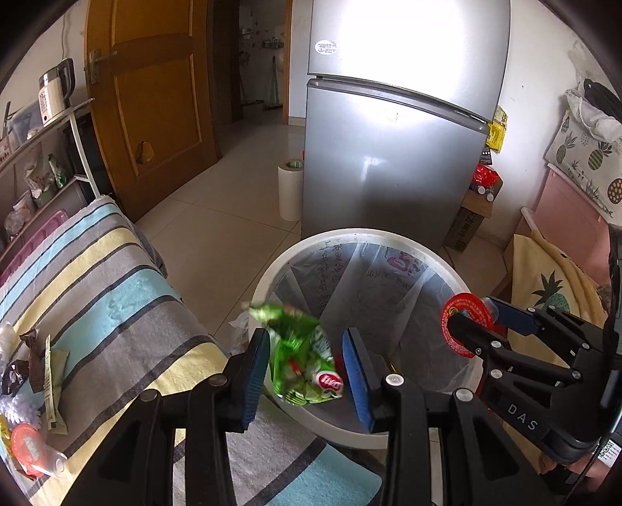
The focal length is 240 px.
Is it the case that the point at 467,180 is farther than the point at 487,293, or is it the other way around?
the point at 487,293

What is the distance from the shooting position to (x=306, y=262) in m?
0.28

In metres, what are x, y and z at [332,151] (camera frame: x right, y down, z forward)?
(0.065, -0.334, 0.601)

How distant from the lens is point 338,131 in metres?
0.55

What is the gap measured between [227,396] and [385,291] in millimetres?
293

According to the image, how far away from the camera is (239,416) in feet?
0.21

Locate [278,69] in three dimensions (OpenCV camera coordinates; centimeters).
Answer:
(-45.3, -300.9, 258.7)

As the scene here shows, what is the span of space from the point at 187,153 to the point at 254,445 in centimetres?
153.5

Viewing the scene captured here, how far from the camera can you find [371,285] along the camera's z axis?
328 millimetres

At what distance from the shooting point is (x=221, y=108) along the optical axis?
2.14m

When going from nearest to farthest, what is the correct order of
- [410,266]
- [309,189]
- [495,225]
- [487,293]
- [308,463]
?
[308,463] < [410,266] < [309,189] < [487,293] < [495,225]

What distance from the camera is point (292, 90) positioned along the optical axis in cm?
190.6

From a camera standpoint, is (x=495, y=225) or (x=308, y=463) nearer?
(x=308, y=463)

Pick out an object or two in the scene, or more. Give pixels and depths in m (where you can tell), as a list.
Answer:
- crumpled green snack bag (301, 362)
- red lid (464, 308): 0.142 m
- white round bin (272, 280): 0.236 m
- red-lidded cup (31, 448)
- silver fridge (389, 156): 0.539 m
- paper roll (290, 191): 0.932 m

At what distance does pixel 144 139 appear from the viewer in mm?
869

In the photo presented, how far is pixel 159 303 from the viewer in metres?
0.16

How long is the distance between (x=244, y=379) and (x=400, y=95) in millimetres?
615

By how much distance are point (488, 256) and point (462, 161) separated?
0.77 meters
